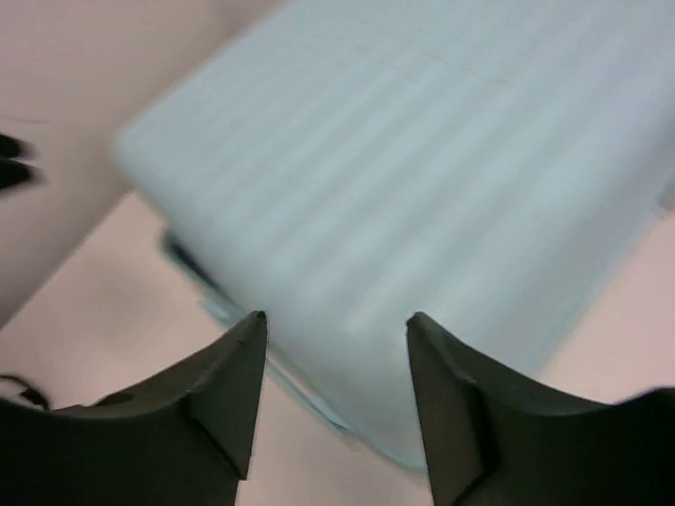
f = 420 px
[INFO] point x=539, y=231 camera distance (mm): 232
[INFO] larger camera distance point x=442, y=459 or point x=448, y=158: point x=448, y=158
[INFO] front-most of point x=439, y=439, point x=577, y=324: point x=439, y=439
